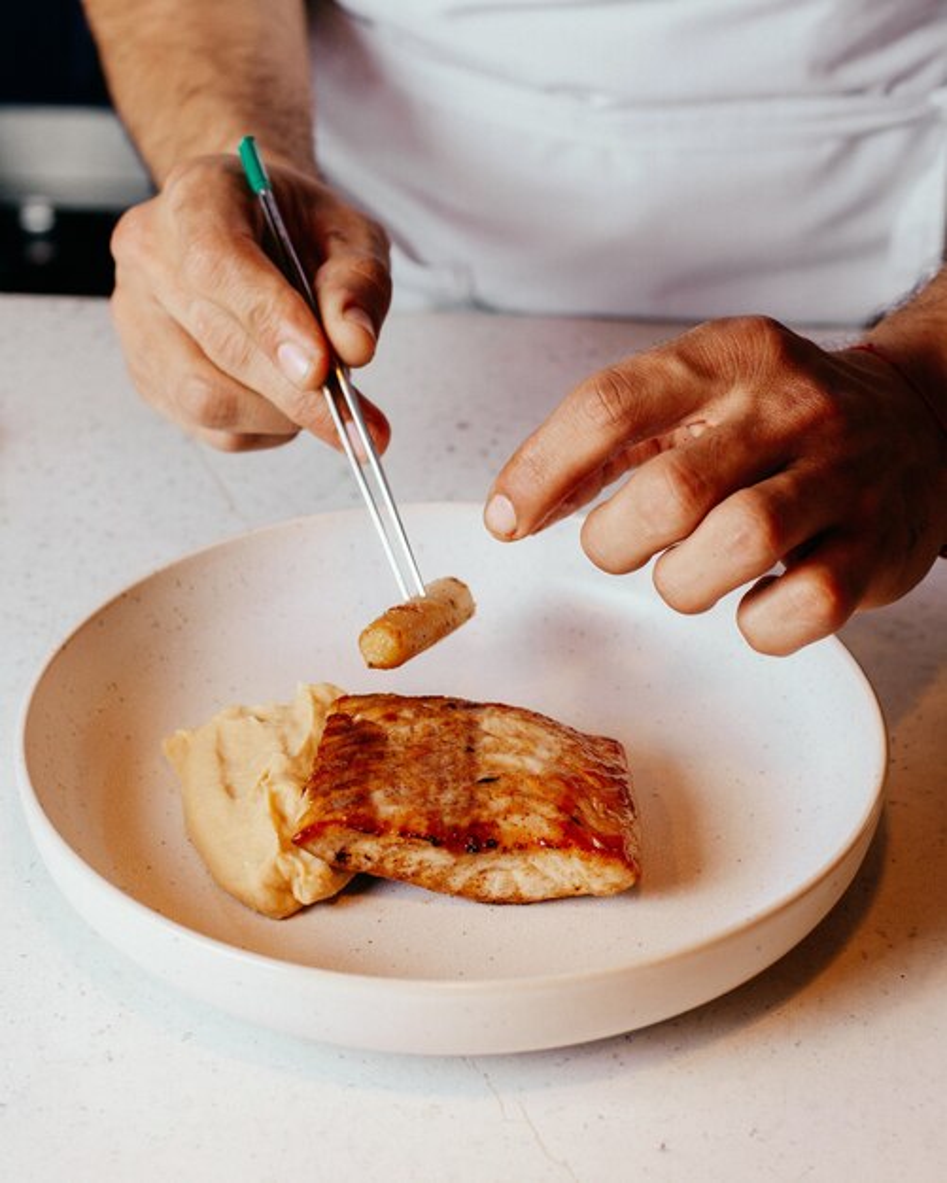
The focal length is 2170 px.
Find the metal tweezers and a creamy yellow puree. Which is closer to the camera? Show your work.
Metal tweezers: pixel (341, 394), depth ≈ 67.7 cm
Creamy yellow puree: pixel (256, 800), depth ≈ 60.4 cm
Compare the depths: 60.4 < 67.7
Closer: creamy yellow puree
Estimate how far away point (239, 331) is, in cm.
68.8
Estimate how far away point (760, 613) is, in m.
0.59
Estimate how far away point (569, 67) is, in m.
0.90
